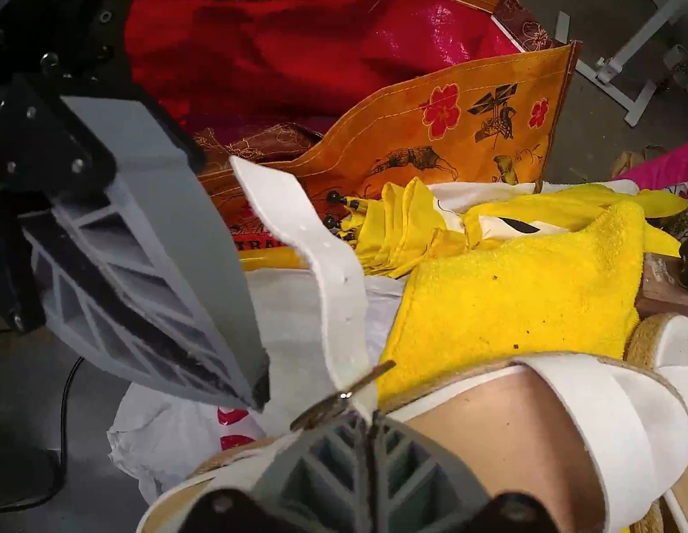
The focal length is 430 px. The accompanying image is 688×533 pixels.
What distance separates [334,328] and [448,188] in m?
0.251

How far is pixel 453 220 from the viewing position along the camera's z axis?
31.0 cm

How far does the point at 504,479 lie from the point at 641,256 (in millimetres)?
192

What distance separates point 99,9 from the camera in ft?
0.313

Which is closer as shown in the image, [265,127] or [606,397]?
[606,397]

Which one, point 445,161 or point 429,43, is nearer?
point 445,161

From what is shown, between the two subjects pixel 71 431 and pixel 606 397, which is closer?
pixel 606 397

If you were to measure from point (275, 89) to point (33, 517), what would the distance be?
97.3 centimetres

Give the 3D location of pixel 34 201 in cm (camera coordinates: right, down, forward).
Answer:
(-8.3, -1.8, 10.7)

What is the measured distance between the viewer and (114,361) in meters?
0.104

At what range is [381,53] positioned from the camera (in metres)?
0.455

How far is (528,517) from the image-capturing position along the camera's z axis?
64 mm

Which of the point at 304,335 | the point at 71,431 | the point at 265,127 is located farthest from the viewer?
the point at 71,431

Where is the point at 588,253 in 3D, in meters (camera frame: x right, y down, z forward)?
(0.171, -0.011, 0.280)

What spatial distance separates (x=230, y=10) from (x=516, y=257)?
287mm

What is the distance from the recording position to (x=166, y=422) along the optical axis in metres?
0.226

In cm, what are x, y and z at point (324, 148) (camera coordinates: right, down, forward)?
(-1.1, -6.9, 24.6)

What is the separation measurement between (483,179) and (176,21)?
11.05 inches

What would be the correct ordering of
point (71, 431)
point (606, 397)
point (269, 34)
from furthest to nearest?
point (71, 431), point (269, 34), point (606, 397)

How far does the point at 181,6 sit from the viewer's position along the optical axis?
12.23 inches

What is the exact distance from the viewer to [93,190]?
8.9cm

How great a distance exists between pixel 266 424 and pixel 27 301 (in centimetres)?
13.1

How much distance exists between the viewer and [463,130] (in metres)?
0.329
